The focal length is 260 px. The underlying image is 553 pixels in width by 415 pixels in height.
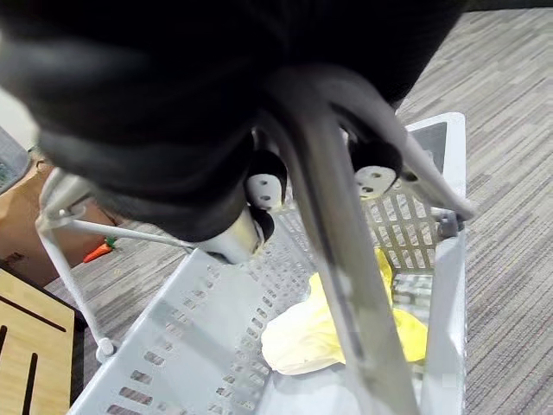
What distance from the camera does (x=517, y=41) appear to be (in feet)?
3.962

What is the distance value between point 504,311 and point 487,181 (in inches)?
16.21

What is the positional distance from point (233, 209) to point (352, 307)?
0.048 metres

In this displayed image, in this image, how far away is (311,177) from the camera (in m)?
0.070

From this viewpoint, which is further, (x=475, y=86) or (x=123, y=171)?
(x=475, y=86)

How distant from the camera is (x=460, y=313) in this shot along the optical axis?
0.421 feet

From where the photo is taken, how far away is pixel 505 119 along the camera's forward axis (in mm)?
905

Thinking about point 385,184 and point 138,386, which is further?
point 138,386

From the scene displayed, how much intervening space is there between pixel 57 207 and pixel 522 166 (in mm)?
1075

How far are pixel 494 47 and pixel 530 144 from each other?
0.825m

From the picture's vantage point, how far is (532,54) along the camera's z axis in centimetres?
108.5

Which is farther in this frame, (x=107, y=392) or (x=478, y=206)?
(x=478, y=206)

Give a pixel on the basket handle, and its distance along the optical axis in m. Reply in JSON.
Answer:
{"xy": [345, 284], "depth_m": 0.078}

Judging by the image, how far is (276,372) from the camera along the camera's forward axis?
350 mm

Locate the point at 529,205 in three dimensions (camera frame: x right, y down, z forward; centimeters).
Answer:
(68.1, -3.3, 68.1)

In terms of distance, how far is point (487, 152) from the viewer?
2.781 feet

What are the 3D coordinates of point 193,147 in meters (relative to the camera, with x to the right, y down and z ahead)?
(-0.018, -0.016, 0.061)

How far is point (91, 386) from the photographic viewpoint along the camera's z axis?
22.5cm
